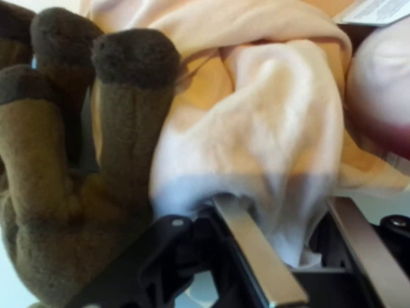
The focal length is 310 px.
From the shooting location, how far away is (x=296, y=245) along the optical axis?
12.8cm

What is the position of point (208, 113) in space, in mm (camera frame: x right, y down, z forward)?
(1, -16, 119)

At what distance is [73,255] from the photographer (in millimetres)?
119

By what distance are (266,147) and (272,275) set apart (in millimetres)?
50

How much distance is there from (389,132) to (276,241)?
0.06 meters

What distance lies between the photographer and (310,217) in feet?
0.41

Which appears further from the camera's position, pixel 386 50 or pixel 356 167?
pixel 356 167

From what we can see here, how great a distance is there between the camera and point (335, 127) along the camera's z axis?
0.12 meters

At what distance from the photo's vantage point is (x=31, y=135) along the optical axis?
116 mm

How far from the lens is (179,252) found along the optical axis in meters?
0.11

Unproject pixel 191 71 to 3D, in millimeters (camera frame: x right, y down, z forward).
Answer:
(-5, -34, 127)

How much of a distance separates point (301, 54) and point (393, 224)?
0.244 feet

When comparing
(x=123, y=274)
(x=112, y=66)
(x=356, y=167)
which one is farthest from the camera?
(x=356, y=167)

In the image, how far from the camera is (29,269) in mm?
117

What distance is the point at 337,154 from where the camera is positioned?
11.7cm

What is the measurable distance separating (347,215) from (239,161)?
0.148 feet

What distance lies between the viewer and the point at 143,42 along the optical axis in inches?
4.43

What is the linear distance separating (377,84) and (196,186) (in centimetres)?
8.4

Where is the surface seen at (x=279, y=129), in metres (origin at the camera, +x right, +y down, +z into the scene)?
(0.028, -0.009, 0.116)

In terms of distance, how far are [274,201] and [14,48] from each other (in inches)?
4.78

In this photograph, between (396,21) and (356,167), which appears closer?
(396,21)

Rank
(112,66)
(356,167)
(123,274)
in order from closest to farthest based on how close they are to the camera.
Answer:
(123,274) → (112,66) → (356,167)
